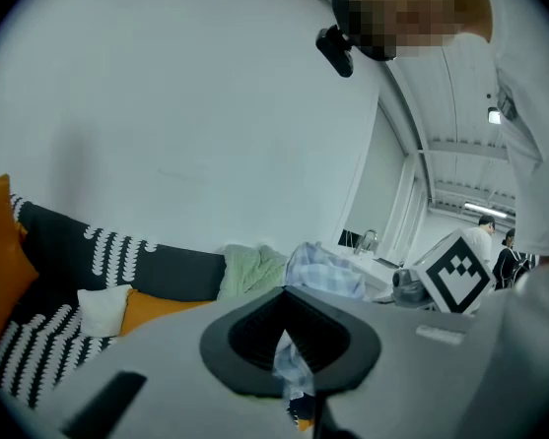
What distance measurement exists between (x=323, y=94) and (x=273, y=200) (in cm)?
73.2

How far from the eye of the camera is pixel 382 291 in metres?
0.570

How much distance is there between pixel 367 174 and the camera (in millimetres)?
1380

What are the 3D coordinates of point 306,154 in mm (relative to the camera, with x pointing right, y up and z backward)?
(171, 358, -759)

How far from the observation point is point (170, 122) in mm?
435

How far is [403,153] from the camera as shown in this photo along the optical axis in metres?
1.903

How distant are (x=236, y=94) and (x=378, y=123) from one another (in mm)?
1710

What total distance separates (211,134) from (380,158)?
1850mm

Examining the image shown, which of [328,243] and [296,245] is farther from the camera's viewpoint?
[328,243]

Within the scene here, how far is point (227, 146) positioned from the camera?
567 mm

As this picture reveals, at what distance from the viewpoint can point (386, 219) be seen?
1974 mm

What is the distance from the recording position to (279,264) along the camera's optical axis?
684 millimetres

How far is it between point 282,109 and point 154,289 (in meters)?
0.968

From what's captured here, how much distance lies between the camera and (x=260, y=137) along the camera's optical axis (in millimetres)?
622

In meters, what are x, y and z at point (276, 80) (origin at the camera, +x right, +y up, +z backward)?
(0.007, 0.689, -0.570)

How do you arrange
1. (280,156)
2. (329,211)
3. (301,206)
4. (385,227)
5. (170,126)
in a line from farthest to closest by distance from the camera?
(385,227) > (329,211) > (301,206) > (280,156) > (170,126)

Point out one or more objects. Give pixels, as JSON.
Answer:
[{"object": "cloth", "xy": [324, 270]}]
